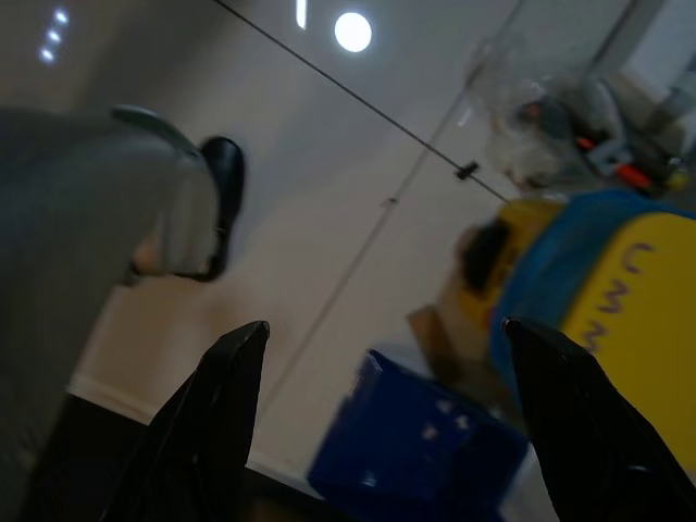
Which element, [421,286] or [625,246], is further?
[421,286]

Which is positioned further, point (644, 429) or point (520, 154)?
point (520, 154)

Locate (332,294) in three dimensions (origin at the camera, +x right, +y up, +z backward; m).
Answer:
(-0.023, -0.056, -0.642)

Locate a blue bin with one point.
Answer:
(419, 440)

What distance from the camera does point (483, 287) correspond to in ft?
2.027

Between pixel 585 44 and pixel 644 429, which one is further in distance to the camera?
pixel 585 44

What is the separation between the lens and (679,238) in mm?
391

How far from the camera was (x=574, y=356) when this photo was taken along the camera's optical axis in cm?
8.6

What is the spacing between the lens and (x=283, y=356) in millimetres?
654

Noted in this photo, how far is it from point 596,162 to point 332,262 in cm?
37.2

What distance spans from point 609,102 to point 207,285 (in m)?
0.574

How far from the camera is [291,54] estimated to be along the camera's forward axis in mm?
558

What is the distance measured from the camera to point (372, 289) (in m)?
0.647

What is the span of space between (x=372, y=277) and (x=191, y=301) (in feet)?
0.849

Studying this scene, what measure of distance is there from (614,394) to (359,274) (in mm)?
562

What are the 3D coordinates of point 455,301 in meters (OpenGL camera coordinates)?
(0.162, -0.070, -0.665)

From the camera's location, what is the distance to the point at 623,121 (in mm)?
555

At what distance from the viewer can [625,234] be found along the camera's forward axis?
0.388 m
